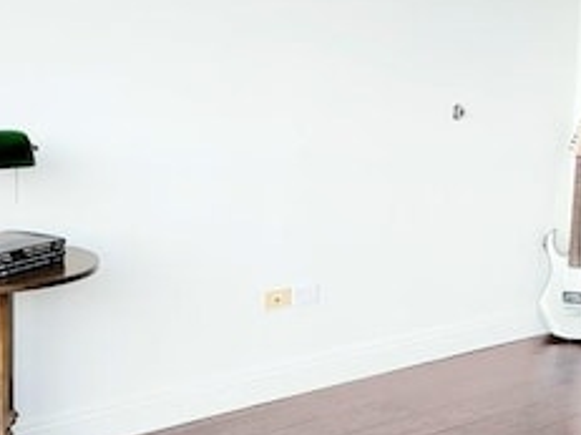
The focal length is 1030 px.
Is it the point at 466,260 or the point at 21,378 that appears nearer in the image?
the point at 21,378

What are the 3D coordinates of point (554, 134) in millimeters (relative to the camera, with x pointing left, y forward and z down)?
(-1204, 4600, -377)

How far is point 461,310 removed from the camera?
4.40 m

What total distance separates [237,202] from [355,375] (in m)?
0.91

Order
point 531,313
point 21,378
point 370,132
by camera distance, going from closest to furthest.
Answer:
point 21,378
point 370,132
point 531,313

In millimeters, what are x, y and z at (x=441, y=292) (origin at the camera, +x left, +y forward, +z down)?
(-635, 4310, 315)

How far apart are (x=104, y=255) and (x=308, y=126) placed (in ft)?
2.92

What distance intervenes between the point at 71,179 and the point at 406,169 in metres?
1.43

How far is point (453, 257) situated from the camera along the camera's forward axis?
4.33 meters

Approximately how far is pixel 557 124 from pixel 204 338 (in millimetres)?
1987

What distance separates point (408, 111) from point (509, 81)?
606 millimetres

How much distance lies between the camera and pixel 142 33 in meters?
3.28

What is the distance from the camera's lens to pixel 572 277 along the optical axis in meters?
4.56

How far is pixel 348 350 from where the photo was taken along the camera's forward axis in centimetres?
401

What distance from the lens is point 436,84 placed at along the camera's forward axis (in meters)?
4.12

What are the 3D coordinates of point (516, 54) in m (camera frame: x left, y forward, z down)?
(-0.98, 4.37, -0.71)

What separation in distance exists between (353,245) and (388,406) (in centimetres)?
62

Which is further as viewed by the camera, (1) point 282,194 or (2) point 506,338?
(2) point 506,338

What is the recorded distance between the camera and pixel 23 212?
3.13 metres

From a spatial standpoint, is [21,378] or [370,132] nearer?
[21,378]

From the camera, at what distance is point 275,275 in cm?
375

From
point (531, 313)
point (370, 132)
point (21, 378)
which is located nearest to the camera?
point (21, 378)

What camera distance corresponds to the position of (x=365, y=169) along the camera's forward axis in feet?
13.0
